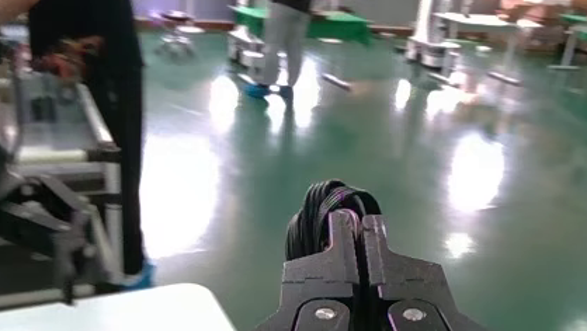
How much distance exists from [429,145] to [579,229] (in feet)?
4.808

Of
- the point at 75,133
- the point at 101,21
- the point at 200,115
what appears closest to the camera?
the point at 75,133

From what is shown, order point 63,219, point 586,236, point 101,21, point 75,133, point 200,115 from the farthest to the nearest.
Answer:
1. point 200,115
2. point 586,236
3. point 101,21
4. point 75,133
5. point 63,219

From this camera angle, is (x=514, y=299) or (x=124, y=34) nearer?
(x=124, y=34)

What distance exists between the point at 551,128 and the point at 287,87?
2.461 m

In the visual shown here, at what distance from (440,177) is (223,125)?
170.8cm

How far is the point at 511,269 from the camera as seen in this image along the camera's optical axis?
10.374ft

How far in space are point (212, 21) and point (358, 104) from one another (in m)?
2.741

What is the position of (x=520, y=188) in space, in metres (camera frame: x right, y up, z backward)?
(1.586, -0.164, -4.225)

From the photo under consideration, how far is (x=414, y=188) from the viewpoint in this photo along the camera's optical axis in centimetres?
405.8

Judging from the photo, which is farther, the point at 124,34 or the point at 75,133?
the point at 124,34

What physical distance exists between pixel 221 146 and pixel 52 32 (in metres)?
2.421

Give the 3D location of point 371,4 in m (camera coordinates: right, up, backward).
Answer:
(0.986, 1.991, -7.877)

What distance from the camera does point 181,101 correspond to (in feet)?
17.363

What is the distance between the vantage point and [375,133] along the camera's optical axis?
4991 millimetres

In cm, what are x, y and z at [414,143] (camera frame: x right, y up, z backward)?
(96.1, 16.4, -484.1)

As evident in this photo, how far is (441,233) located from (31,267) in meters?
2.317

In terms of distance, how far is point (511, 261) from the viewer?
3248 mm

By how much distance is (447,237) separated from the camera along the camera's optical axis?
344.3 centimetres

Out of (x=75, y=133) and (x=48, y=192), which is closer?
(x=48, y=192)

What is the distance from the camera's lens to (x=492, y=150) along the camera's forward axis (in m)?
4.871

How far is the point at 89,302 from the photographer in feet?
3.920

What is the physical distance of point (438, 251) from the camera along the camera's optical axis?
327.7cm
